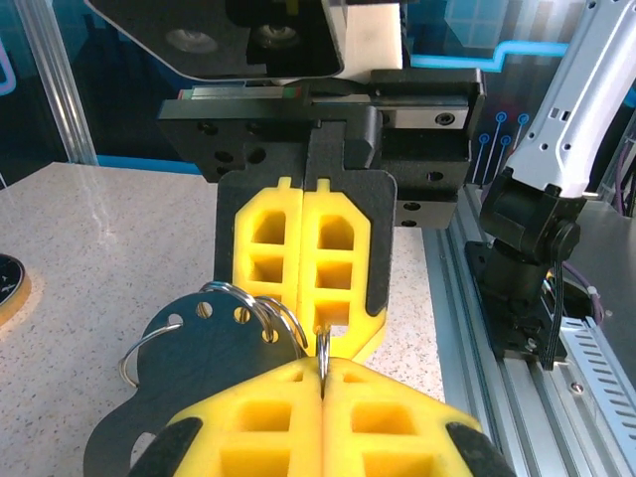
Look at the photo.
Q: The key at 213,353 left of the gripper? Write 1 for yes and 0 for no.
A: 1
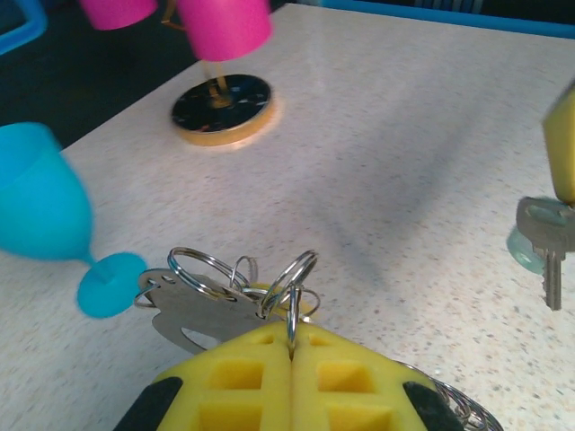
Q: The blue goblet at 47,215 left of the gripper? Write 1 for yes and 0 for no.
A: 1
